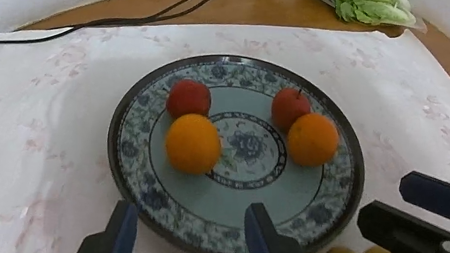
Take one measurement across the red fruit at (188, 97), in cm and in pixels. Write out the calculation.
Real span ≈ 2.9 cm
Edge pixels: (167, 99), (211, 96)
Span in pixels = √((211 − 167)² + (99 − 96)²) = 44 px
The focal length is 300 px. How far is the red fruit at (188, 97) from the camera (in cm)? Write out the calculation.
Depth = focal length × real span ÷ span in pixels = 300 × 2.9 ÷ 44 = 19.8 cm
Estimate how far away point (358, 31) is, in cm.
36.4
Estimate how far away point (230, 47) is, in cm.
30.6
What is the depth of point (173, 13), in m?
0.354
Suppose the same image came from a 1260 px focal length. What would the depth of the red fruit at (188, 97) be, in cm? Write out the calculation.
Depth = focal length × real span ÷ span in pixels = 1260 × 2.9 ÷ 44 = 83.0 cm
